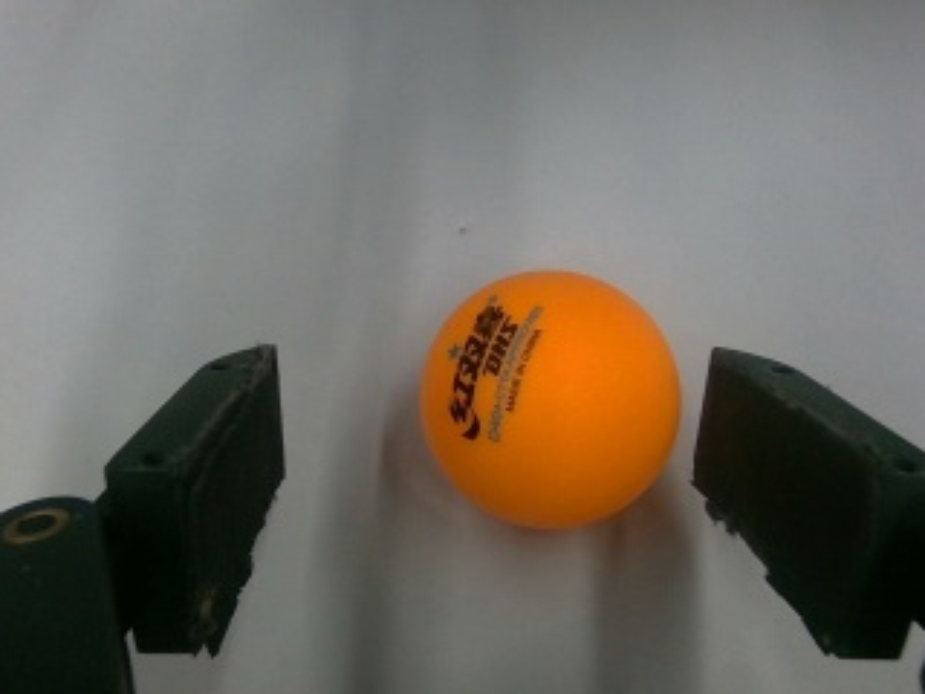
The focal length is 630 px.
How wide does the orange ball located at (550, 388) measure? In mm, please. No need to be exact. Digits only.
38

Compute the depth of the orange ball located at (550, 388) in camera coordinates. In mm, please. No need to be exact. Digits only.
85

